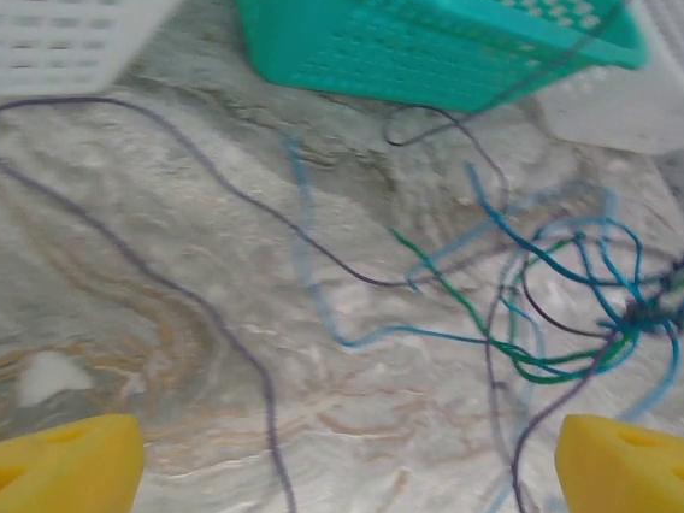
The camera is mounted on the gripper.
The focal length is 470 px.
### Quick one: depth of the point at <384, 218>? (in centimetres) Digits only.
27.2

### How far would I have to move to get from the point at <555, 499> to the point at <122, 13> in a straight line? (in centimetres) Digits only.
30.4

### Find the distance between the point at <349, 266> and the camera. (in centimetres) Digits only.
24.6

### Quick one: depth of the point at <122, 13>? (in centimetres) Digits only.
15.0

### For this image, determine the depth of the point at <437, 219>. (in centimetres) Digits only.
29.5

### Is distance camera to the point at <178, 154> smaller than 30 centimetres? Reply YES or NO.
YES

